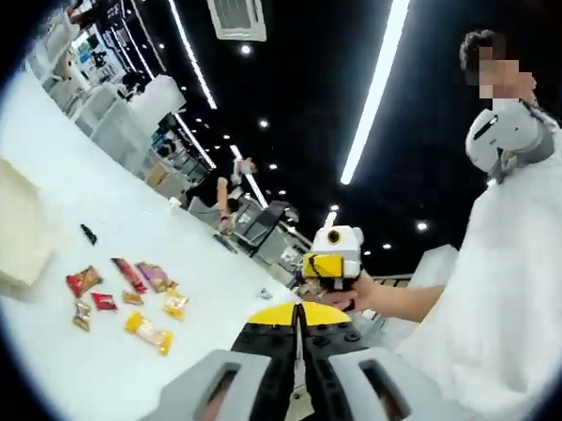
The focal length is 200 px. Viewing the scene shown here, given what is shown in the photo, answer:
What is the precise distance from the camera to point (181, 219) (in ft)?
3.650

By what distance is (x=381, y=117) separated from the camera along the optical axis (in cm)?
195.9

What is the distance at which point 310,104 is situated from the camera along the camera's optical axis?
8.405 feet

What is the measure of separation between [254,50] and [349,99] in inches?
62.59

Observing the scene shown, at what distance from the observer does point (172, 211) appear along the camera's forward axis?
1.100 m

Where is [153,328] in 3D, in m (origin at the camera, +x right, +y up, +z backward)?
(-0.207, -0.186, -0.223)

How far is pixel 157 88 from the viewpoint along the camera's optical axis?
147.45 inches

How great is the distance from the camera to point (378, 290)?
0.309 meters

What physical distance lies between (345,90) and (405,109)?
0.766m

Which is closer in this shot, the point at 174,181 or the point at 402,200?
the point at 402,200

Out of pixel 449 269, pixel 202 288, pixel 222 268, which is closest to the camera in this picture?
pixel 202 288

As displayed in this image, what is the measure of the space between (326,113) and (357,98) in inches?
23.82

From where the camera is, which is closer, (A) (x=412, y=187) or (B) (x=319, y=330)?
(B) (x=319, y=330)

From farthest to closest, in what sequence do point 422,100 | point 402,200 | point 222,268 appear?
point 402,200, point 422,100, point 222,268

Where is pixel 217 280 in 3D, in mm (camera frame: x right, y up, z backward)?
(-245, -266, -691)

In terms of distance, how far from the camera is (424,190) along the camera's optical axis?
2.284 meters

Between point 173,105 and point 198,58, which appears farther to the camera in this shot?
point 173,105

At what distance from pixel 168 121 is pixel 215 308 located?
3954 mm

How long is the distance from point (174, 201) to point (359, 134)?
193.8 cm

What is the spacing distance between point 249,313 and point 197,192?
137.2cm

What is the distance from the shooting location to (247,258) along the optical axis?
1.895 metres

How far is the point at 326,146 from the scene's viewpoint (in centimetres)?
308.9

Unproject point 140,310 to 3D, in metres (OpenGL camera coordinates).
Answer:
(-0.238, -0.166, -0.235)
